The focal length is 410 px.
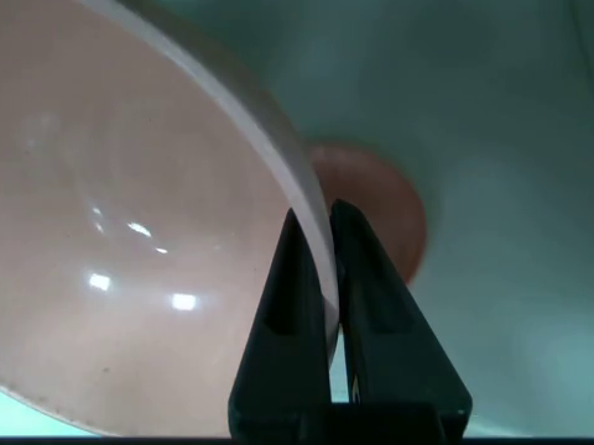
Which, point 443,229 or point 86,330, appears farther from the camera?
point 443,229

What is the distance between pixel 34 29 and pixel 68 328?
0.114 m

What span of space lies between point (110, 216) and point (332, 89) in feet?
0.824

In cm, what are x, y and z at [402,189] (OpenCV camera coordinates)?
(7.4, -2.3, 28.6)

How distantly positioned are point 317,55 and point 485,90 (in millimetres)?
157

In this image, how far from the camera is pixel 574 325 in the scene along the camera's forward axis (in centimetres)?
21.4

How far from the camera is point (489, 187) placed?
10.59 inches

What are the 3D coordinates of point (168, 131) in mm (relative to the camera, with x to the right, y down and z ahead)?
(-45, -31, 138)

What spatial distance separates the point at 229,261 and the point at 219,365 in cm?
4.0

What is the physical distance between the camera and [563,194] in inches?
9.95

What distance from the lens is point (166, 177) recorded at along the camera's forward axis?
0.150 m

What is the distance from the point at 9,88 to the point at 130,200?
0.178 feet

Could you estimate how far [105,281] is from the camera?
0.170 m

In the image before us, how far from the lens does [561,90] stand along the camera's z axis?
299 millimetres

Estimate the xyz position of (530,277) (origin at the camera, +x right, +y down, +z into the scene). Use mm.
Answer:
(135, 32, 232)

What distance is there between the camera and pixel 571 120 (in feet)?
0.926

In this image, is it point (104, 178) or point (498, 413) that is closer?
point (104, 178)

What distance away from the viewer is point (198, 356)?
157 millimetres

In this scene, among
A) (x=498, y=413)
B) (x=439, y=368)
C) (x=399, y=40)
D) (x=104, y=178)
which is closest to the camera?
(x=439, y=368)

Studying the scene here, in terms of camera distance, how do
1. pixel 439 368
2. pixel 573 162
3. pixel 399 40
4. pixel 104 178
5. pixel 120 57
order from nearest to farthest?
pixel 439 368 → pixel 120 57 → pixel 104 178 → pixel 573 162 → pixel 399 40

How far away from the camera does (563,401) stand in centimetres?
20.0

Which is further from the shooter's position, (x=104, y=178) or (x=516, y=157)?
(x=516, y=157)
